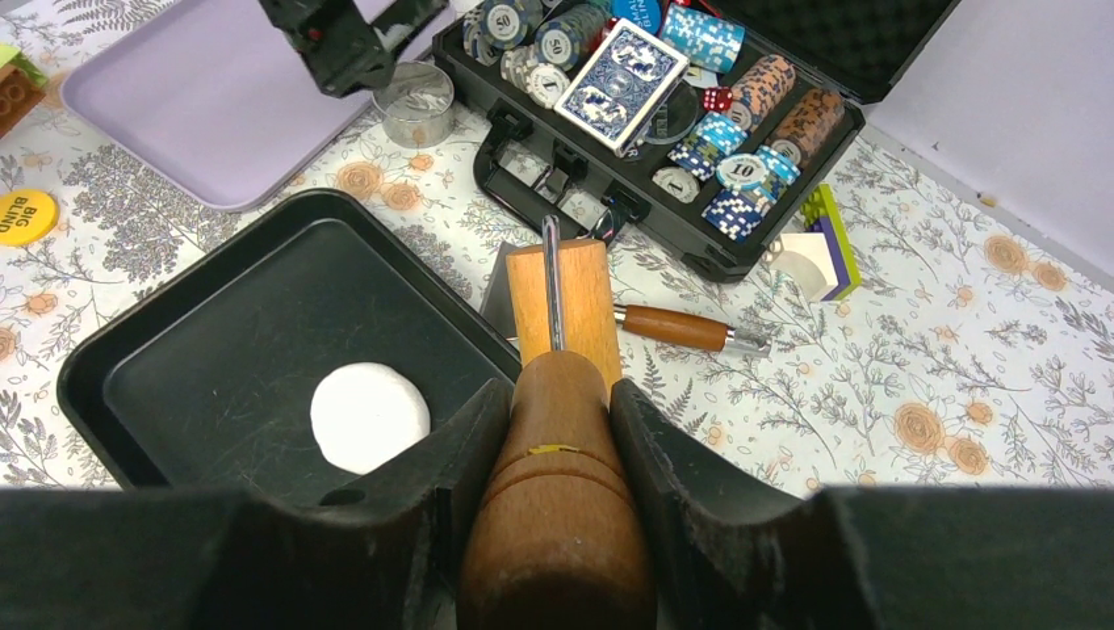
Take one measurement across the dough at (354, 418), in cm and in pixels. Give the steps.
Actual size ≈ 7.1 cm
Opposite edges: (318, 442), (411, 383)
Size in the image = √((411 − 318)² + (442 − 383)²) = 110 px
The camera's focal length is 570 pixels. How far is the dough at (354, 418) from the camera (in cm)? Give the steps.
Depth = focal length × actual size ÷ size in the image = 570 × 7.1 ÷ 110 = 36.8 cm
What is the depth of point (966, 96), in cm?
50.3
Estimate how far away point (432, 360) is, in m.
0.43
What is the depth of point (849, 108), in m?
0.49
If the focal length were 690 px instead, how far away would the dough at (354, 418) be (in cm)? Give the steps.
Depth = focal length × actual size ÷ size in the image = 690 × 7.1 ÷ 110 = 44.5 cm
